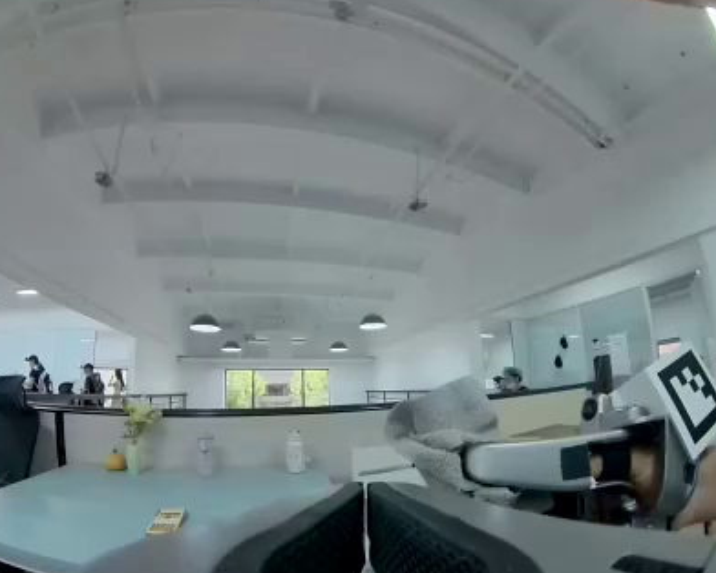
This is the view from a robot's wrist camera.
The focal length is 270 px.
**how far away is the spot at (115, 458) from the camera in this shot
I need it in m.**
That's 0.783 m.

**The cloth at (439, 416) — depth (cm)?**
The camera is 16.7 cm from the cloth at (439, 416).

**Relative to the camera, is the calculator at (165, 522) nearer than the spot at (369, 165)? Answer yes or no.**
Yes.

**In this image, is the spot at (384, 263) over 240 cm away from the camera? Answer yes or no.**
Yes.

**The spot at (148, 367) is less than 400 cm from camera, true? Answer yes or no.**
No.

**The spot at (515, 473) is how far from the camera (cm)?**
Its depth is about 12.4 cm.

